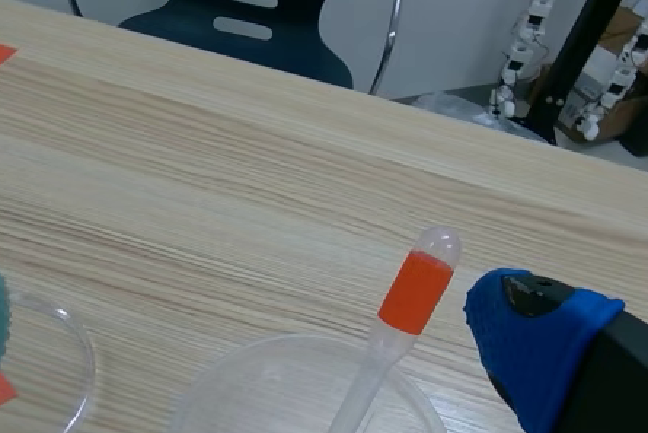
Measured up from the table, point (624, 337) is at 18 cm.
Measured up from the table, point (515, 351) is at 15 cm.
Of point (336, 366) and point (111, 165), point (111, 165) is lower.
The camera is 23 cm above the table.
